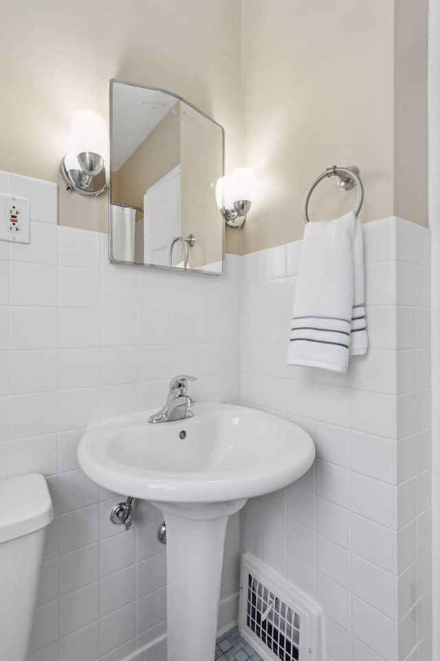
The actual distance between the chrome towel ring at 342,184 and the beveled mirror frame at 111,191 is close to 56.7 cm.
Measured from the camera, the farther of the wall-mounted mirror and the white towel at 329,297 is the wall-mounted mirror.
Measured across, the chrome towel ring at 342,184 comes to 13.9 cm.
The white towel at 329,297 is roughly 15.4 cm across.
The length of the wall-mounted mirror is about 51.1 cm.
The estimated length of the beveled mirror frame is 47.8 cm.
